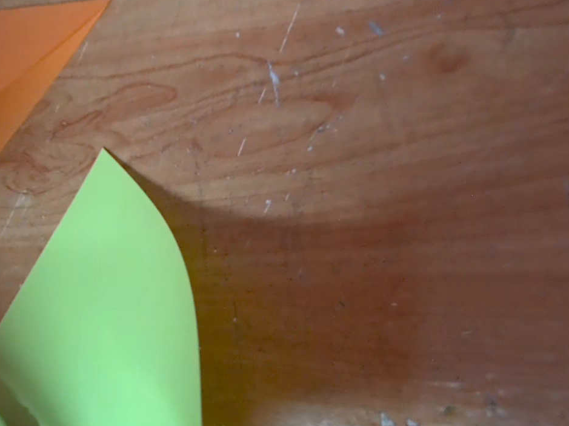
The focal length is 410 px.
1. What distance separates the spot at pixel (100, 83) from the camera? Answer in cm.
Relative to the camera, the spot at pixel (100, 83) sits at a depth of 14.3 cm.
2. What depth does the camera see the spot at pixel (252, 302) at? Answer in cm.
Along the camera's viewing axis, the spot at pixel (252, 302) is 13.1 cm out.
3. Distance of the spot at pixel (280, 191) from camera < 7.2 cm?
No
4. I'm wondering how far the spot at pixel (100, 83) is from the spot at pixel (221, 237). Answer in cm.
Straight-line distance, the spot at pixel (221, 237) to the spot at pixel (100, 83): 7.1 cm.
5. The spot at pixel (547, 79) is how far from the camera? Answer in cm.
The range from the camera to the spot at pixel (547, 79) is 12.0 cm.
6. Please verify whether the lens is less than 30 cm from the spot at pixel (475, 39).
Yes
7. What's the depth of the spot at pixel (172, 57) in this frame? Answer in cm.
The camera is separated from the spot at pixel (172, 57) by 13.8 cm.
